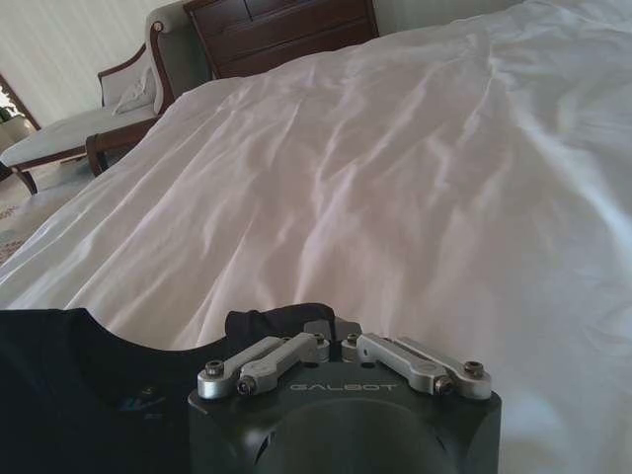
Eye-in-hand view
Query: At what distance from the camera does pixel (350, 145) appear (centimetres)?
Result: approx. 58.7 cm
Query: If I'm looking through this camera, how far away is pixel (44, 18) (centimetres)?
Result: approx. 303.6 cm
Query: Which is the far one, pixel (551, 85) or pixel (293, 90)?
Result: pixel (293, 90)
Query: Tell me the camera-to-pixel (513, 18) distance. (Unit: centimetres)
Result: approx. 92.9 cm
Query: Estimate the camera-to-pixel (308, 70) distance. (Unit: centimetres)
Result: approx. 103.2 cm
